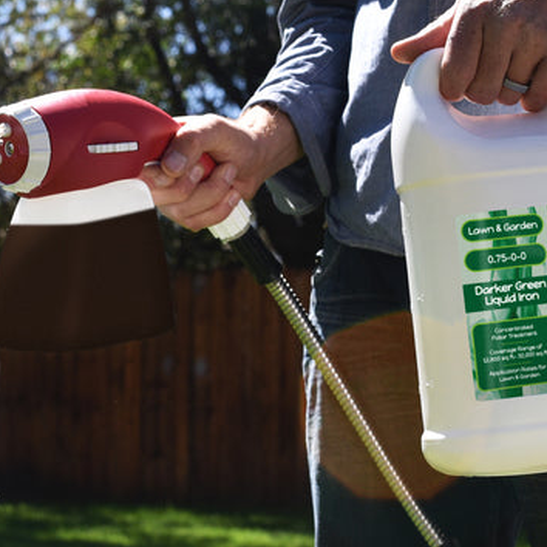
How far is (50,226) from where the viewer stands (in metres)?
1.76

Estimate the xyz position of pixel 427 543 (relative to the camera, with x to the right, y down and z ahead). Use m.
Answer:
(0.19, 0.34, 1.67)

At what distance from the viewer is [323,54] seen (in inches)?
77.5

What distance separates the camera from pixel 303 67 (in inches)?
76.5

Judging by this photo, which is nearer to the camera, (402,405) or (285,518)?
(402,405)

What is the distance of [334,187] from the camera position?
6.28 feet

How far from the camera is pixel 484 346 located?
1.40 meters

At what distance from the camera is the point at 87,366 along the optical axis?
36.2 ft

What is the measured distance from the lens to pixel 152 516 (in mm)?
9889

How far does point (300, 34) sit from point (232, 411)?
906 centimetres

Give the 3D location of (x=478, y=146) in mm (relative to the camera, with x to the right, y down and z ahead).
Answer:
(225, -140, 1426)

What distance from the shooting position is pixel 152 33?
11700 mm

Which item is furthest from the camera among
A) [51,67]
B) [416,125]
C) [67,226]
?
[51,67]

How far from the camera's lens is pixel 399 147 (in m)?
1.47

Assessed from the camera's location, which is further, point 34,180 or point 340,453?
point 340,453

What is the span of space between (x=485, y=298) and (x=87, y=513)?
29.2 ft

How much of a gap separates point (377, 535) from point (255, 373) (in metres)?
9.05

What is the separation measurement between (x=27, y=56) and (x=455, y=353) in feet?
35.3

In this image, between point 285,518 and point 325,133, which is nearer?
point 325,133

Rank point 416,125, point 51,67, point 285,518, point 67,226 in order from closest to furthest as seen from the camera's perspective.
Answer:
point 416,125 → point 67,226 → point 285,518 → point 51,67

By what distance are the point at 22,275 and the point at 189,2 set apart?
1001 centimetres

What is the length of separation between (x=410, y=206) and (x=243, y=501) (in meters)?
9.74

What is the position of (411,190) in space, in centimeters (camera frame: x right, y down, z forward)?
(16, -9, 147)
